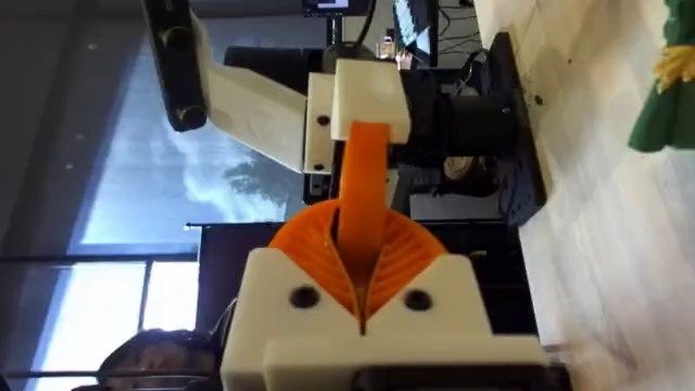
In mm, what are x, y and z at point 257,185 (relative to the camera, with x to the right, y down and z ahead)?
(-507, -24, 2138)

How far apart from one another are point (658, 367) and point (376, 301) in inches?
7.36

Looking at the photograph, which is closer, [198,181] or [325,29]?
[198,181]

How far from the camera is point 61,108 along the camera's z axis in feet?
7.43

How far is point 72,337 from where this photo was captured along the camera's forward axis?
192.8 cm

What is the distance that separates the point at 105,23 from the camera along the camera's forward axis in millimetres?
2417

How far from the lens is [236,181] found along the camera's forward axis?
2.14m

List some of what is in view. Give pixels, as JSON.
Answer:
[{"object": "holder", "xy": [368, 100]}]

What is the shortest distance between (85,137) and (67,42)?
2.143 feet

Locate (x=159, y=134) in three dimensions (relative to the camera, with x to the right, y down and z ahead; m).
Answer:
(-1.077, -0.310, 2.215)

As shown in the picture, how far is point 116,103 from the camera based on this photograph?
2.27 meters

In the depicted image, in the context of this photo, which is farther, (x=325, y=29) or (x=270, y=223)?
(x=325, y=29)

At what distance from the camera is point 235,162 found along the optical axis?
85.46 inches

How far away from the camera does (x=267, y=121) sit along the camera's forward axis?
282 millimetres

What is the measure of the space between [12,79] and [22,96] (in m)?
0.13

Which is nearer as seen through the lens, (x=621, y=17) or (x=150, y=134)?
(x=621, y=17)

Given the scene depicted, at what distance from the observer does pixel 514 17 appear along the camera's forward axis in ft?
1.28

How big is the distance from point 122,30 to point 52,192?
103.9 cm
